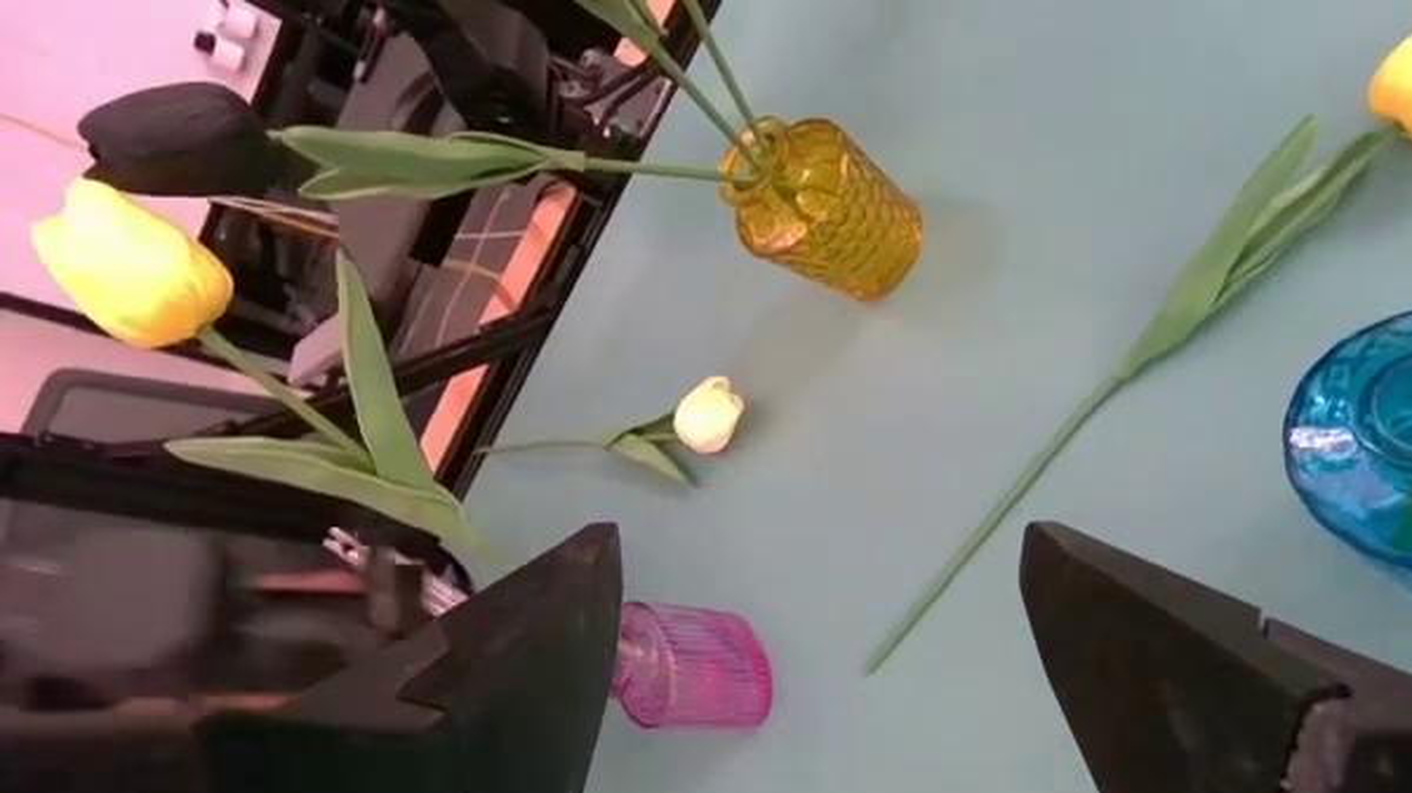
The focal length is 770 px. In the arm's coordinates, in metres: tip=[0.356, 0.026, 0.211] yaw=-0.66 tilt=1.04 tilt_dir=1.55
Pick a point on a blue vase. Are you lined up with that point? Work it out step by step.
Blue vase: pixel (1368, 401)
Going straight down, the gripper lands at: (1280, 662)
Gap right in the picture ≈ 0.054 m
Gap up in the picture ≈ 0.042 m
Picture right, in the arm's axes = (cos(yaw), sin(yaw)) = (cos(-0.66), sin(-0.66)) = (0.790, -0.613)
Picture up, in the arm's axes = (-sin(yaw), cos(yaw)) = (0.613, 0.790)
Move = gap right × picture right + gap up × picture up = 0.054 × (0.790, -0.613) + 0.042 × (0.613, 0.790) = (0.068, 0.000) m
Target = tip + move = (0.356, 0.026) + (0.068, 0.000) = (0.424, 0.026) m
Distance to move = √(0.068² + 0.000²) = 0.068 m
Lined up (within 0.02 m)? 0.068 ≥ 0.02, so no
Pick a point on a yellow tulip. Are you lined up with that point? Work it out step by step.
Yellow tulip: pixel (144, 278)
Going straight down, the gripper lands at: (1280, 662)
Gap right in the picture ≈ -0.189 m
Gap up in the picture ≈ 0.099 m
Picture right, in the arm's axes = (cos(yaw), sin(yaw)) = (cos(-0.66), sin(-0.66)) = (0.790, -0.613)
Picture up, in the arm's axes = (-sin(yaw), cos(yaw)) = (0.613, 0.790)
Move = gap right × picture right + gap up × picture up = -0.189 × (0.790, -0.613) + 0.099 × (0.613, 0.790) = (-0.089, 0.194) m
Target = tip + move = (0.356, 0.026) + (-0.089, 0.194) = (0.267, 0.220) m
Distance to move = √((-0.089)² + 0.194²) = 0.213 m
Lined up (within 0.02 m)? 0.213 ≥ 0.02, so no
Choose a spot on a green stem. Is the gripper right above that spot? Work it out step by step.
Green stem: pixel (1111, 384)
Going straight down, the gripper lands at: (1280, 662)
Gap right in the picture ≈ -0.033 m
Gap up in the picture ≈ 0.111 m
Picture right, in the arm's axes = (cos(yaw), sin(yaw)) = (cos(-0.66), sin(-0.66)) = (0.790, -0.613)
Picture up, in the arm's axes = (-sin(yaw), cos(yaw)) = (0.613, 0.790)
Move = gap right × picture right + gap up × picture up = -0.033 × (0.790, -0.613) + 0.111 × (0.613, 0.790) = (0.042, 0.108) m
Target = tip + move = (0.356, 0.026) + (0.042, 0.108) = (0.398, 0.134) m
Distance to move = √(0.042² + 0.108²) = 0.116 m
Lined up (within 0.02 m)? 0.116 ≥ 0.02, so no
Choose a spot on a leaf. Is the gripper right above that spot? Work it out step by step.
Leaf: pixel (1189, 302)
Going straight down, the gripper lands at: (1280, 662)
Gap right in the picture ≈ 0.003 m
Gap up in the picture ≈ 0.134 m
Picture right, in the arm's axes = (cos(yaw), sin(yaw)) = (cos(-0.66), sin(-0.66)) = (0.790, -0.613)
Picture up, in the arm's axes = (-sin(yaw), cos(yaw)) = (0.613, 0.790)
Move = gap right × picture right + gap up × picture up = 0.003 × (0.790, -0.613) + 0.134 × (0.613, 0.790) = (0.085, 0.104) m
Target = tip + move = (0.356, 0.026) + (0.085, 0.104) = (0.441, 0.130) m
Distance to move = √(0.085² + 0.104²) = 0.134 m
Lined up (within 0.02 m)? 0.134 ≥ 0.02, so no
